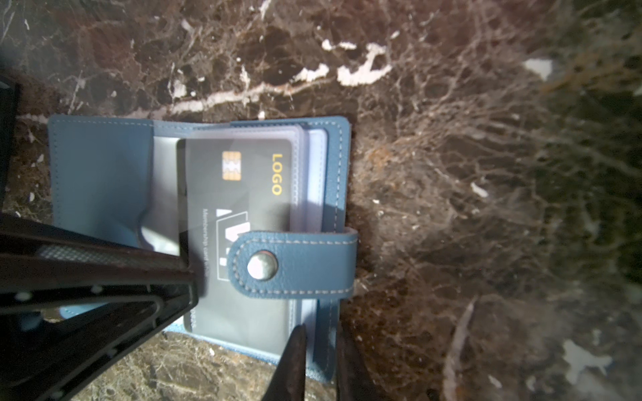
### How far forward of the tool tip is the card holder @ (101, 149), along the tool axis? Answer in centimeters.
about 6.2 cm

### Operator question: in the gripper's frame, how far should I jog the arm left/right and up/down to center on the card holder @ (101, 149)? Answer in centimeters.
left by 11.7 cm / up by 5.9 cm

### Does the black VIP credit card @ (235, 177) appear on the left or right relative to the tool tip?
left

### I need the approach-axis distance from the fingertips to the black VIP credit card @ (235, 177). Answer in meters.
about 0.030 m

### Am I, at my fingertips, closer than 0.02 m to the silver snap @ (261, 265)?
no

